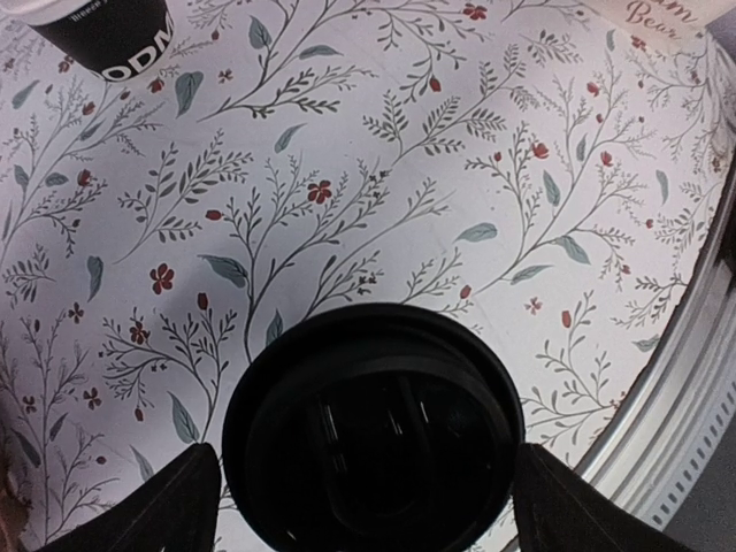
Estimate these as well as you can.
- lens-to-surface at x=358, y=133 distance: 22.1 centimeters
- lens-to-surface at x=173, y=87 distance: 21.7 centimeters
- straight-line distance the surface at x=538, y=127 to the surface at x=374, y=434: 22.4 centimeters
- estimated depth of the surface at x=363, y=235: 21.6 centimeters
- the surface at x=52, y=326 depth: 19.8 centimeters
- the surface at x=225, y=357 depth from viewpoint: 20.6 centimeters
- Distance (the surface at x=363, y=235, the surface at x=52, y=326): 21.2 centimeters
